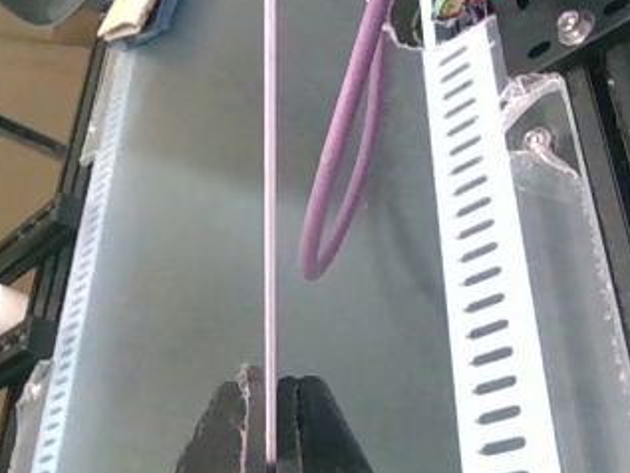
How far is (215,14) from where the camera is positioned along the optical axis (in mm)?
621

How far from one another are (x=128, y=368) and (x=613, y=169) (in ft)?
1.11

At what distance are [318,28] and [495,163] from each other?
0.20 m

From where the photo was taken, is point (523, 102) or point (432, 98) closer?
point (523, 102)

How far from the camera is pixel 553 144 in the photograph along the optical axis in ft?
1.04

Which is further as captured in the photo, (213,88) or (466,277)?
(213,88)

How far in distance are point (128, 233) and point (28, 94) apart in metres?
2.56

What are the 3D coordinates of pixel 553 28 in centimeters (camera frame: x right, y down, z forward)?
(10.0, -8.8, 32.9)

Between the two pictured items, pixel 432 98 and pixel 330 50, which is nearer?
pixel 432 98

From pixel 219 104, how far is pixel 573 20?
11.56 inches

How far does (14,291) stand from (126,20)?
27.5 cm

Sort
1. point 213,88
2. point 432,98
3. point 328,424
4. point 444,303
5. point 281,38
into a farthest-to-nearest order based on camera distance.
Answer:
1. point 213,88
2. point 281,38
3. point 432,98
4. point 444,303
5. point 328,424

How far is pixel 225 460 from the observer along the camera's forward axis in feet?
0.25

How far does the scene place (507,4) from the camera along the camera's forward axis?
35.5 cm

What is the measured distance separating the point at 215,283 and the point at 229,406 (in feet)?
1.28

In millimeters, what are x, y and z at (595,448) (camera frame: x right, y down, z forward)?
(89, 67, 265)

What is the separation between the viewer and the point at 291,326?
402 millimetres

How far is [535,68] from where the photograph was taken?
33.0cm

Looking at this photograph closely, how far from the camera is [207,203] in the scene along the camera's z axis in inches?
20.28

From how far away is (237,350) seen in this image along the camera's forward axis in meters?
0.43

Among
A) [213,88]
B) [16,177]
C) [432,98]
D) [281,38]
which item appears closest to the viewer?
[432,98]

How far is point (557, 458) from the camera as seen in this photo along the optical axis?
272 millimetres

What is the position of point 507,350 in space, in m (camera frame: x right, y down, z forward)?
(0.071, 0.041, 0.300)
